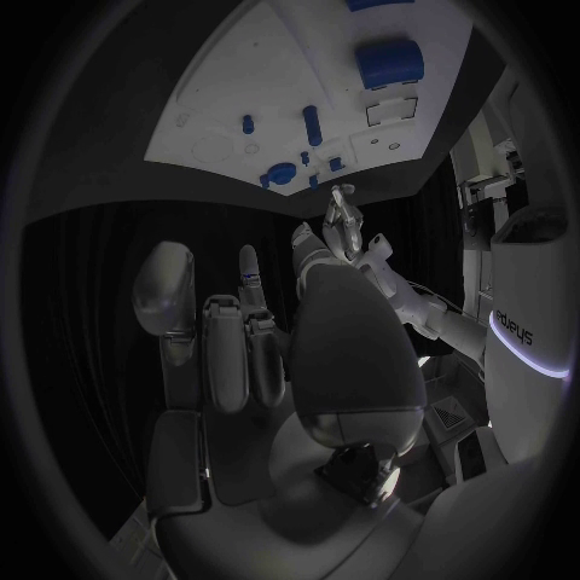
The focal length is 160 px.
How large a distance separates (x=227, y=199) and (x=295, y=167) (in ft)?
0.706

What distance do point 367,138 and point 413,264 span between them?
1.434 meters

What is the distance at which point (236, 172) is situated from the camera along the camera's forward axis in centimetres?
28.1

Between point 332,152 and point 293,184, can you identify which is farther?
point 293,184

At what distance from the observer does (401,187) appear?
19.18 inches

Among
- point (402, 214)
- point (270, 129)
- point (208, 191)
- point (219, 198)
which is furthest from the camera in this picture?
point (402, 214)

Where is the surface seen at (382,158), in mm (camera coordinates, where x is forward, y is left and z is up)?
(281, -216, 232)

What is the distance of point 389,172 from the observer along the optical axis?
1.187ft

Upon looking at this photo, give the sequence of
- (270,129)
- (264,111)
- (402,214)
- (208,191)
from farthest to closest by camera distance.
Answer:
(402,214) > (208,191) > (270,129) > (264,111)

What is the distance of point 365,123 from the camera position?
18.4cm

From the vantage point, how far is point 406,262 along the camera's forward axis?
3.955 feet

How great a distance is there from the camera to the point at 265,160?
266 mm

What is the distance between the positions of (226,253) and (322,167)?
2.035 ft

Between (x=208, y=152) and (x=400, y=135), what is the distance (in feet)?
1.046

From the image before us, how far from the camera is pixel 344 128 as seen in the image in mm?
199

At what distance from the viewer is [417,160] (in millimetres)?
274

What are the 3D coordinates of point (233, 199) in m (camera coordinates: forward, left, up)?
(0.428, 0.151, 0.205)

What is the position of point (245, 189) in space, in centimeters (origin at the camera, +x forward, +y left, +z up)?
(38.0, 10.3, 20.5)

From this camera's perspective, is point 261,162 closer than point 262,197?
Yes

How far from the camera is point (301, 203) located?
1.985 ft

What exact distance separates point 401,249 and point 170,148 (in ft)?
5.037

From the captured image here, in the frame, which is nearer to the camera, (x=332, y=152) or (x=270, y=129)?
(x=270, y=129)

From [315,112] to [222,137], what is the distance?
0.417 feet
